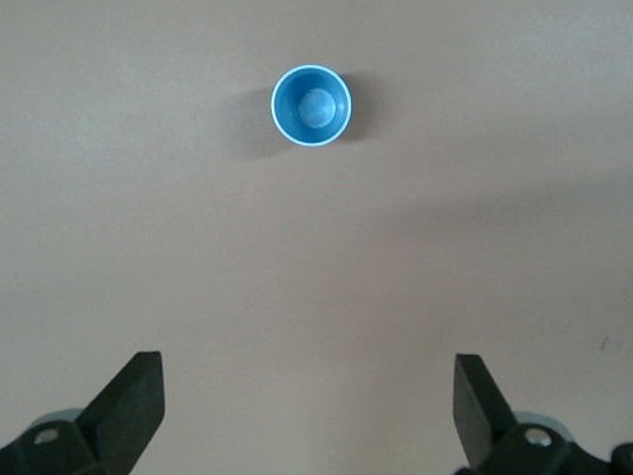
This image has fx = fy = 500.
Query: I want to point straight at the light-blue cup. In my camera view, up or down?
Result: It has to go up to point at the light-blue cup.
Query: 20 cm forward along the gripper axis — would that still leave it short of the light-blue cup? (yes/no)
Result: yes
